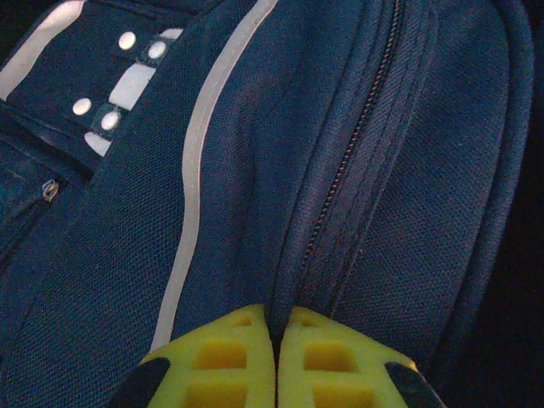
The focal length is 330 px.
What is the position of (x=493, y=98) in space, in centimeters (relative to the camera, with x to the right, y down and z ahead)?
(6.7, -3.2, 9.9)

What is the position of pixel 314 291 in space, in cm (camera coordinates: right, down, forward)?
(1.1, 2.3, 8.7)

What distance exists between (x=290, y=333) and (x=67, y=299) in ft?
0.29

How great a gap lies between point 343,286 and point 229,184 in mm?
49

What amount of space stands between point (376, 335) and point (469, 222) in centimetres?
4.0

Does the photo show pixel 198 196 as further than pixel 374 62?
Yes

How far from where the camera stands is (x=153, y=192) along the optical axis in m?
0.12

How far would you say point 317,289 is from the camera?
0.288ft

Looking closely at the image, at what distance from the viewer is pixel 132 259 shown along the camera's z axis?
11.5cm

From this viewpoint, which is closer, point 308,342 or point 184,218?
point 308,342

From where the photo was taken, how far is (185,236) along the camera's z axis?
114mm

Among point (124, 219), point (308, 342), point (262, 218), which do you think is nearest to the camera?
point (308, 342)

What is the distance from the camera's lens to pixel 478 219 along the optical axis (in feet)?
0.29

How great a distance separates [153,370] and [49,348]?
0.08m

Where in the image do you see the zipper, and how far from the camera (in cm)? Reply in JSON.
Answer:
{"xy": [354, 141], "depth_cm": 8.2}

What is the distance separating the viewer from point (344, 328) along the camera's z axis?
0.248 feet

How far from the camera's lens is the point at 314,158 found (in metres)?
0.08

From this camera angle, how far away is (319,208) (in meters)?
0.08
